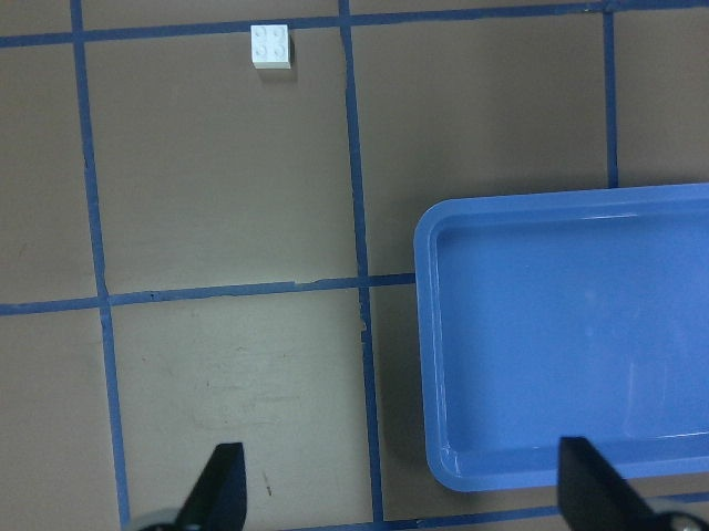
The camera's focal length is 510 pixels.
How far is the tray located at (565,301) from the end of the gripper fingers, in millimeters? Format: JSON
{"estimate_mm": 375}
